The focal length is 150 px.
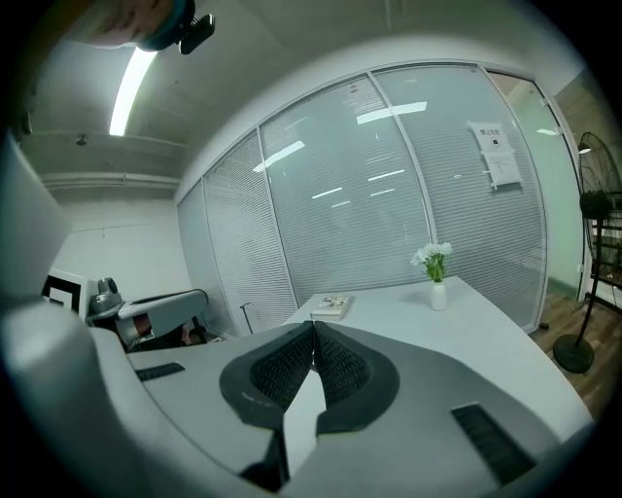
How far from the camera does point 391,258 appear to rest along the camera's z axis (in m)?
0.873

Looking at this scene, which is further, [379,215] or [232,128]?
[232,128]

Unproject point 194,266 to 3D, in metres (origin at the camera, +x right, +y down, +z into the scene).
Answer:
(-1.845, 0.296, 1.903)

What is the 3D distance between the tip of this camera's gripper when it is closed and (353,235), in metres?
0.898

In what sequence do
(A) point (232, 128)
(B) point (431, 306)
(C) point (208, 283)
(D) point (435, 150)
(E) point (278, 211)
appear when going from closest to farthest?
(B) point (431, 306)
(D) point (435, 150)
(E) point (278, 211)
(A) point (232, 128)
(C) point (208, 283)

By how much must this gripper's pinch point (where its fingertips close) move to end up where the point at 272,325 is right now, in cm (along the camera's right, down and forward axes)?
(-41.4, 73.5, 125.8)

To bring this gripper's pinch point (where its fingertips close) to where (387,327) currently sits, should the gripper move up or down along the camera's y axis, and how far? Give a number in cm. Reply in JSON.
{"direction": "down", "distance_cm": 26.3}

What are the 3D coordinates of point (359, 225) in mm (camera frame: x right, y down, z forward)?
(294, -148, 930)

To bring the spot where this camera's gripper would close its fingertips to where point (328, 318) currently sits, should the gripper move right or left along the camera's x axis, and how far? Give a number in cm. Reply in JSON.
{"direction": "right", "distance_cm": 7.6}

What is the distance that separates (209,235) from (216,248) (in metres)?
0.208

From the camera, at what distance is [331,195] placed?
97.6cm

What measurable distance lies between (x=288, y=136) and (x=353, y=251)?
3.513 ft

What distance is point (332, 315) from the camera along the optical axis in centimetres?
67.2

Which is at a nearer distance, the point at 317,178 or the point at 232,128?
the point at 317,178

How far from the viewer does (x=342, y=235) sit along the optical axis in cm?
98.2

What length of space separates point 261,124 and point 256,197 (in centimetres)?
75.2

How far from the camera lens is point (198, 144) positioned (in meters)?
1.617

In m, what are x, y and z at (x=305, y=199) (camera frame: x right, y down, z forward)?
(-0.062, -0.355, 1.056)

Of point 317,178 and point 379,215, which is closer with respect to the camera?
point 379,215

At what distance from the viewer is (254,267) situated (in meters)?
1.349

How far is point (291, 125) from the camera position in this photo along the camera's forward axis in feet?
3.368

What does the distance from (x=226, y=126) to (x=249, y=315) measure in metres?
2.279

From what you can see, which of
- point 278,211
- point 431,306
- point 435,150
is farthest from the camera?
point 278,211

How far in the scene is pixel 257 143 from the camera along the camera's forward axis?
3.894 feet

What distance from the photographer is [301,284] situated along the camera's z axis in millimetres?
1158

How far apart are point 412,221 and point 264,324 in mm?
1604

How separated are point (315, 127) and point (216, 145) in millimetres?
1402
